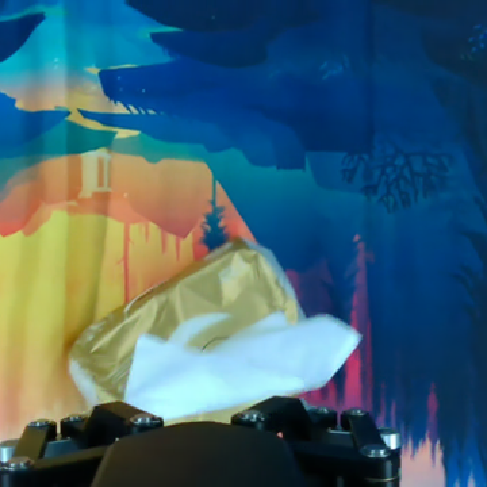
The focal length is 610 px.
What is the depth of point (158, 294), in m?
0.365
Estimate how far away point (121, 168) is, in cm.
39.7
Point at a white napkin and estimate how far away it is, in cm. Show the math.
Location: (282, 359)
Opposite edges: (129, 380), (356, 332)
Span in the image = sqrt((356 - 129)^2 + (380 - 332)^2) = 232 px
True span: about 12.2 cm
Depth = focal length * true span / span in the image = 610 * 12.2 / 232 = 32.1 cm
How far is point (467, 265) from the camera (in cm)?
41.0
